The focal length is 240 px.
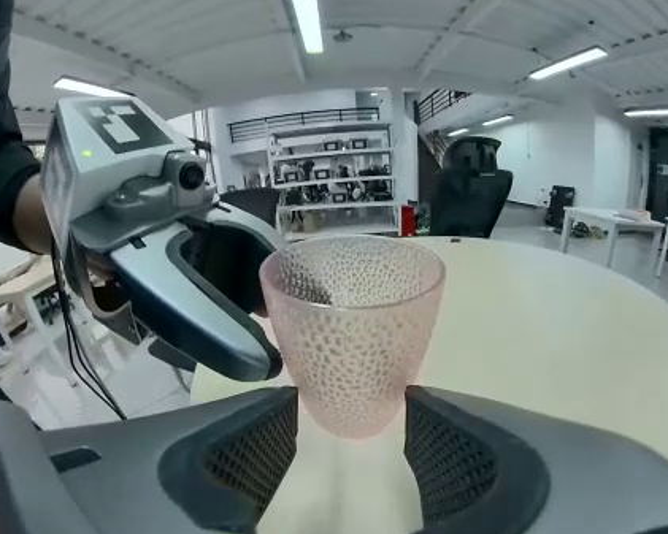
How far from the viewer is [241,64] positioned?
9.380 ft

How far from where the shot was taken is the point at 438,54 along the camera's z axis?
2.526 m

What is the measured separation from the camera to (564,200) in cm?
354.2

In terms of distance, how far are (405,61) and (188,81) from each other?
349.2cm

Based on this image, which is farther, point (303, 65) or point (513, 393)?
point (303, 65)

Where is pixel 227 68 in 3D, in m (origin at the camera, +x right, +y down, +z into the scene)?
(-1.660, -3.006, 2.917)

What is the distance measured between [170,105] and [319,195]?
3188 mm

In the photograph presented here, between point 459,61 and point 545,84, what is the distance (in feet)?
5.948

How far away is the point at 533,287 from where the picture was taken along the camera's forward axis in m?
0.451

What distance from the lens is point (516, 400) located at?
21.8 centimetres

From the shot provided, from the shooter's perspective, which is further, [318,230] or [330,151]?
[318,230]

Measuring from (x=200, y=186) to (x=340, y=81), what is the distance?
459.6 centimetres

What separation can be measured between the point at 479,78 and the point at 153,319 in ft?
17.638

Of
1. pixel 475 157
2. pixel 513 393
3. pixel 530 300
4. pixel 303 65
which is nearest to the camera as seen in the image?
pixel 513 393

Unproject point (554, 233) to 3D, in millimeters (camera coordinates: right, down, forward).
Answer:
(4289, -671, 3612)

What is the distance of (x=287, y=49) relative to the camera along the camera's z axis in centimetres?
265.7

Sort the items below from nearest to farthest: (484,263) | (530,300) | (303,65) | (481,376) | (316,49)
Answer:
1. (481,376)
2. (530,300)
3. (484,263)
4. (316,49)
5. (303,65)

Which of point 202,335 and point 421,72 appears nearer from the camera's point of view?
point 202,335

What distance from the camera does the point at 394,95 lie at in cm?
355.2

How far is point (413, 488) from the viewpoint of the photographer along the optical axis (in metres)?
0.157

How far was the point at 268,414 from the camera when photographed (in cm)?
8.3

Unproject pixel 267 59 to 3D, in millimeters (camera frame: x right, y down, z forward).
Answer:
(-1018, -3031, 2838)

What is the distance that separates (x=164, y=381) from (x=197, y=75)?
4.119 m
